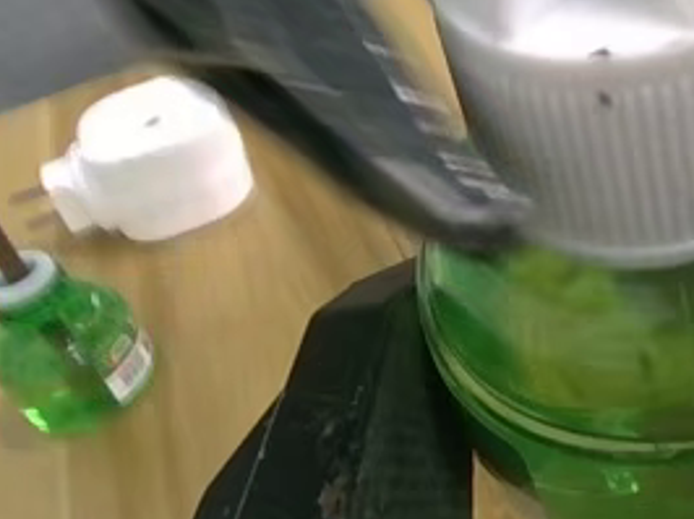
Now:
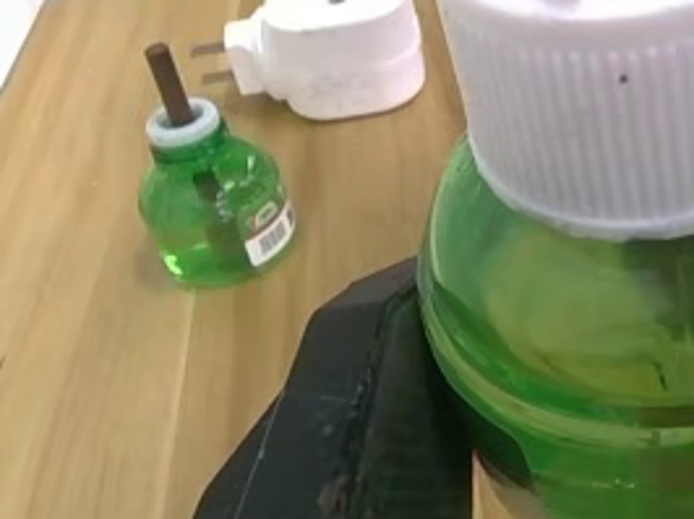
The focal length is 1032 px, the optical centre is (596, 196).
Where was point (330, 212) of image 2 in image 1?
[185, 330]
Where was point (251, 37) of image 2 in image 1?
[71, 175]
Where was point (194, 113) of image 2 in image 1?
[28, 266]
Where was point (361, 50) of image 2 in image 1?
[186, 167]
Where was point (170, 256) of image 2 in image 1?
[31, 410]
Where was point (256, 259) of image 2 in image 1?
[120, 394]
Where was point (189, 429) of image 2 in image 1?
out of view
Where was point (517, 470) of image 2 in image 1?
on the gripper
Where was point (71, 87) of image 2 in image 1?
out of view
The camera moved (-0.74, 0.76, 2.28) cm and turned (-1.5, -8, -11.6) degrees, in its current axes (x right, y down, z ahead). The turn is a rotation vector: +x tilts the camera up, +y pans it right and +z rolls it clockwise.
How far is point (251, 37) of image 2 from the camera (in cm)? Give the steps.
In image 1: (71, 175)
Lens distortion: small
With the camera's turn undone = (71, 175) rotated by (1.5, 8, 11.6) degrees = (256, 65)
Disparity in y = 65 - 37 = 28 px
Pixels from centre = 65 - 196 = -131 px
Depth = (focal length * move down - pixels from centre * move ahead) / disparity = (1032 * 0.76 - (-131) * 2.28) / 28 = (784.32 - (-298.68)) / 28 = 1083 / 28 = 38.7 cm
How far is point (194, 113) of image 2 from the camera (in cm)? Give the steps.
In image 1: (28, 266)
Lens distortion: too large to triangulate
Depth: about 31.4 cm
